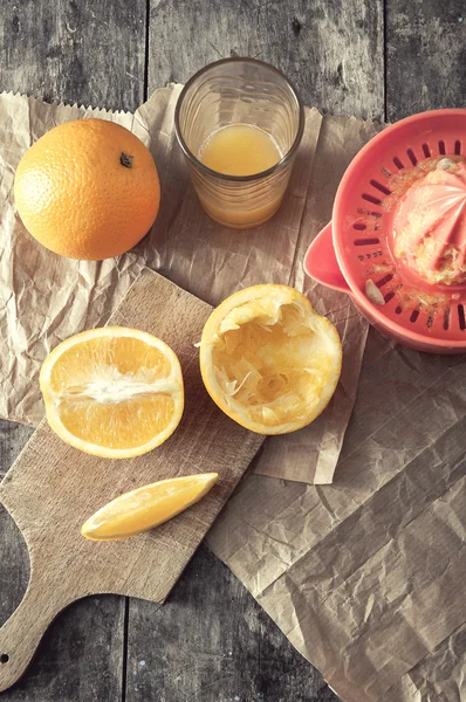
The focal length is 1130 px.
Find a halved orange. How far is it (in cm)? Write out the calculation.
Location: (269, 359)
Endpoints: (241, 290), (299, 428)
Size in the image = sqrt((299 - 241)**2 + (428 - 290)**2) = 150 px
Physical size ~ 8.2 cm
Depth = focal length * physical size / size in the image = 1130 * 8.2 / 150 = 61.8 cm
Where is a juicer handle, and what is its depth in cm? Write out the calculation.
Location: (324, 262)
Endpoints: (317, 234), (334, 289)
Size in the image = sqrt((334 - 317)**2 + (289 - 234)**2) = 58 px
Physical size ~ 3.1 cm
Depth = focal length * physical size / size in the image = 1130 * 3.1 / 58 = 60.4 cm
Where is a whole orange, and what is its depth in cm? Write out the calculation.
Location: (88, 190)
Endpoints: (14, 186), (159, 193)
Size in the image = sqrt((159 - 14)**2 + (193 - 186)**2) = 145 px
Physical size ~ 7.8 cm
Depth = focal length * physical size / size in the image = 1130 * 7.8 / 145 = 60.8 cm
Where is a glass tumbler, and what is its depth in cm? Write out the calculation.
Location: (242, 108)
Endpoints: (237, 57), (242, 228)
Size in the image = sqrt((242 - 237)**2 + (228 - 57)**2) = 171 px
Physical size ~ 9.4 cm
Depth = focal length * physical size / size in the image = 1130 * 9.4 / 171 = 62.1 cm
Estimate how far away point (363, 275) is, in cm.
59.9
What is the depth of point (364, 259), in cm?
60.3
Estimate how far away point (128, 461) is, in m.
0.641
